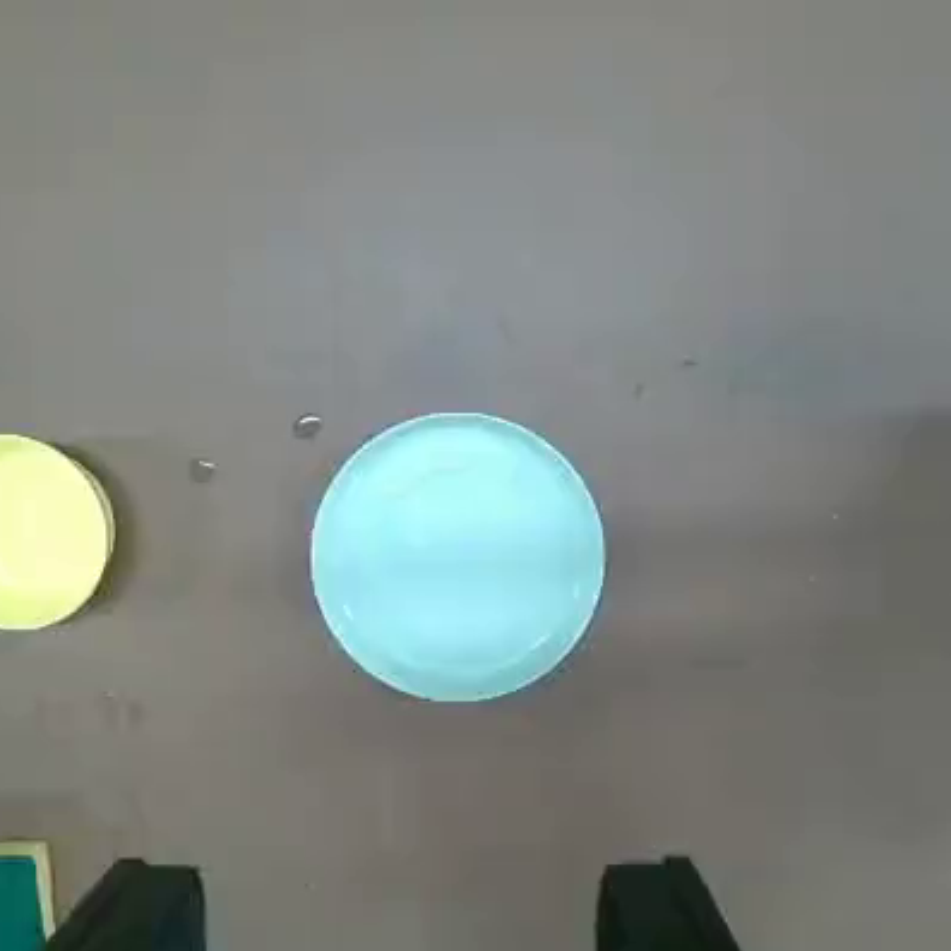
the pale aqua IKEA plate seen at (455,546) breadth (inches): 7.3
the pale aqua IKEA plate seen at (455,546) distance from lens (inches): 23.6
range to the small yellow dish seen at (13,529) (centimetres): 59.3
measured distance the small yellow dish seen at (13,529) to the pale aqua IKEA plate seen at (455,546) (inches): 11.2
